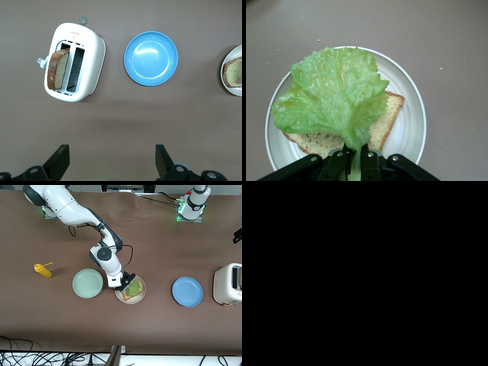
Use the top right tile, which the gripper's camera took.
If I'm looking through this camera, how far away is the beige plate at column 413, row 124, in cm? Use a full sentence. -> The camera is separated from the beige plate at column 413, row 124 by 18.5 cm.
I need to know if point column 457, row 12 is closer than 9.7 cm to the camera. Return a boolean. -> false
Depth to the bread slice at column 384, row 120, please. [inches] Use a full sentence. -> The bread slice at column 384, row 120 has a depth from the camera of 7.1 in.
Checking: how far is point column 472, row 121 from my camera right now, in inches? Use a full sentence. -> From the viewpoint of this photo, point column 472, row 121 is 7.8 in away.
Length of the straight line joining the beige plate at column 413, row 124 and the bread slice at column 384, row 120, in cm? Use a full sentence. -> The vector from the beige plate at column 413, row 124 to the bread slice at column 384, row 120 has a length of 3.8 cm.
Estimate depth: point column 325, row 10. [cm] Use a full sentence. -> From the lens, point column 325, row 10 is about 24.7 cm away.
